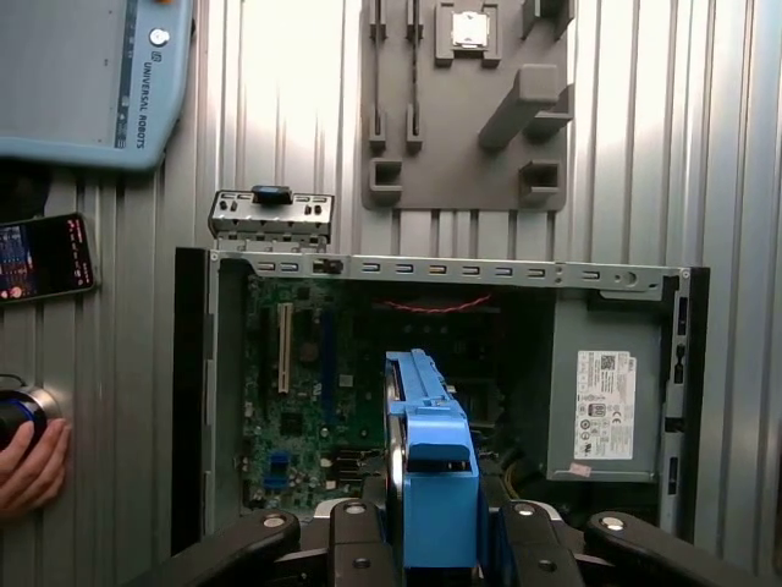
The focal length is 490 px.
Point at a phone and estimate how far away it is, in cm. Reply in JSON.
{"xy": [44, 251], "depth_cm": 46.7}
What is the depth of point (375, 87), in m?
0.470
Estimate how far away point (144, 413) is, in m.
0.488
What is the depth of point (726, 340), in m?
0.502
